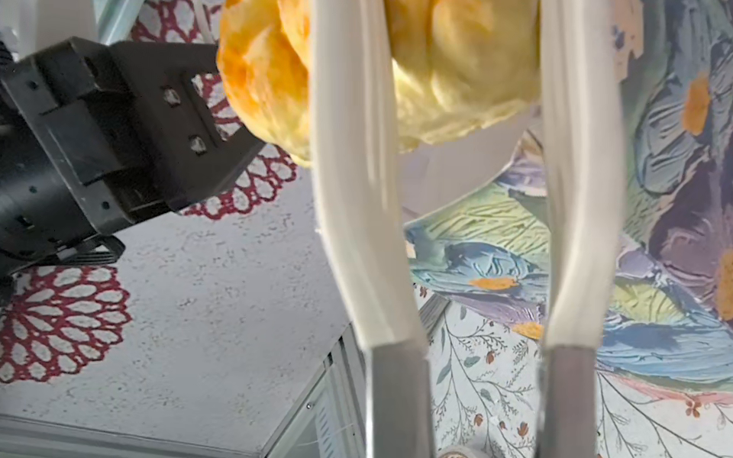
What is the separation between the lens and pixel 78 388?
701 mm

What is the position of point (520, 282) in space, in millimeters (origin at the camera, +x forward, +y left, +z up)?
(186, -59, -19)

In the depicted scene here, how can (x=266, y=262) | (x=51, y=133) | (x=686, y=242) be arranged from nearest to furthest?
(x=686, y=242), (x=51, y=133), (x=266, y=262)

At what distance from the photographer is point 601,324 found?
0.195 feet

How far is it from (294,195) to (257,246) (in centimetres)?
7.5

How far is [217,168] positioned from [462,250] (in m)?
0.139

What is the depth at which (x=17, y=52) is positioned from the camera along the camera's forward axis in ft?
0.842

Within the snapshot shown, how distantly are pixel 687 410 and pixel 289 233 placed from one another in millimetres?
477

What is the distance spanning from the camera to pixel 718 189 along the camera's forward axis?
0.160 m

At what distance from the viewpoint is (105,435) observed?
73.6 cm

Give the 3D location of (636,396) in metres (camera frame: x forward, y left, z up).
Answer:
(0.331, -0.196, -0.114)

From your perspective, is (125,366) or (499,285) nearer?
(499,285)

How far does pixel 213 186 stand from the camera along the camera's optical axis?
262mm

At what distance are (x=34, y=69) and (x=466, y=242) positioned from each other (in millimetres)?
174

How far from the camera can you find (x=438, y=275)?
7.51 inches

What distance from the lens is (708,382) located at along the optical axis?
0.735 feet

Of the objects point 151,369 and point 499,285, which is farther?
point 151,369

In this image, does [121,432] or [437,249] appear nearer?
[437,249]

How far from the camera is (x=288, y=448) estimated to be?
2.454 ft

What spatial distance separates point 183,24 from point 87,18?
0.888 feet

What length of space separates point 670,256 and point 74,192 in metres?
0.225

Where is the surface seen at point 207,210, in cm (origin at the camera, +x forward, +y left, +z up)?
(62.2, 16.4, 1.6)

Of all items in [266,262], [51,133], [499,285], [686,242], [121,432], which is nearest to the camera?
[686,242]
